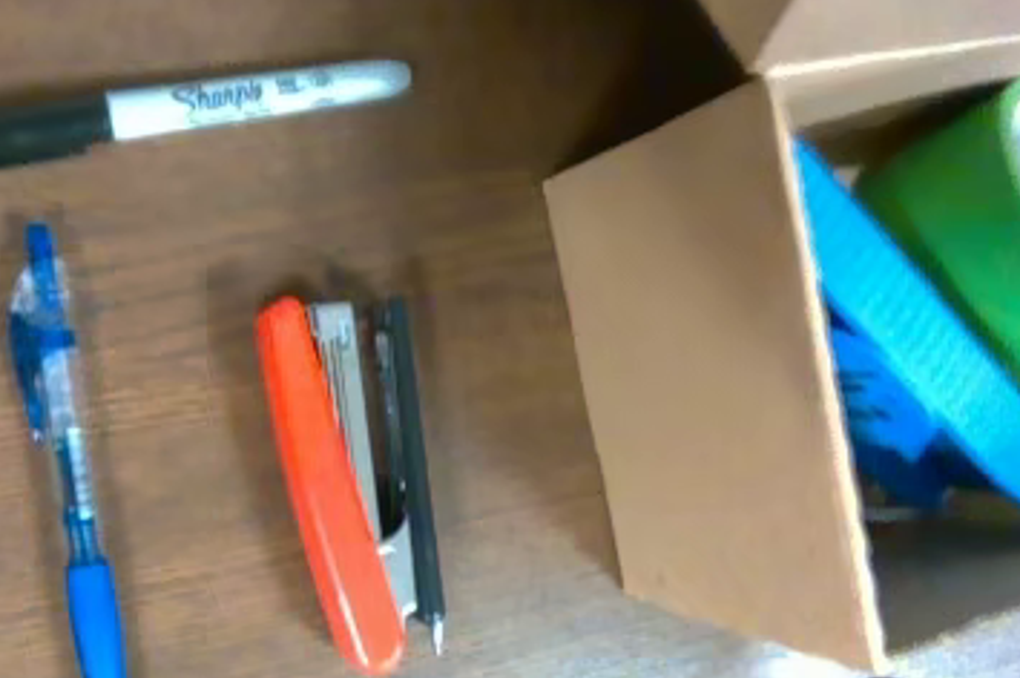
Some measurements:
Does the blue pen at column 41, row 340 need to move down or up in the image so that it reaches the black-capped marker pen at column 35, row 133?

up

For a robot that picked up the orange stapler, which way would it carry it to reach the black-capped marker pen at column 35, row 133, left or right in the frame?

left

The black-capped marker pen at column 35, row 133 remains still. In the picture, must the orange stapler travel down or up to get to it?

up

